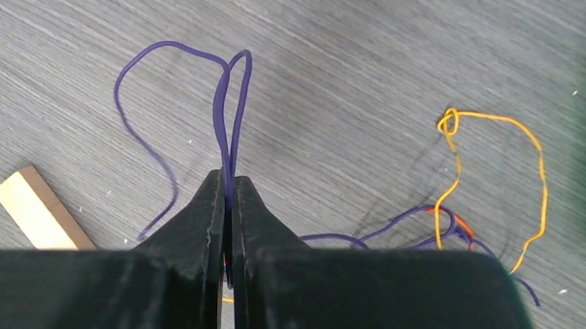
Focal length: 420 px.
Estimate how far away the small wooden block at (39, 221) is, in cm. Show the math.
True span ≈ 2.8 cm
Edges: (25, 233), (63, 204)
Span in pixels = √((63 - 25)² + (233 - 204)²) = 48 px
Distance = focal length · true span / span in pixels = 420 · 2.8 / 48 = 24.5 cm
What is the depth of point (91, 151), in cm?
25.2
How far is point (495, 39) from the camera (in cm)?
20.6
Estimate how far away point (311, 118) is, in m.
0.228
